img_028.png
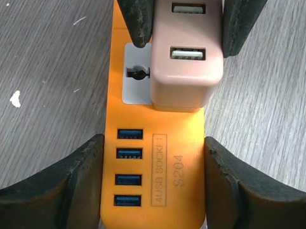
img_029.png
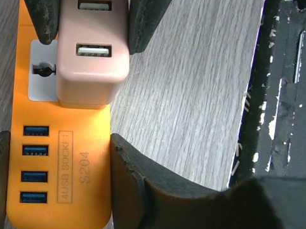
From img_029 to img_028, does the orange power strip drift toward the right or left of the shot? right
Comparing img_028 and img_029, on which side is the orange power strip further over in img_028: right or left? right
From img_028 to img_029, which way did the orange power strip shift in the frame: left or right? left
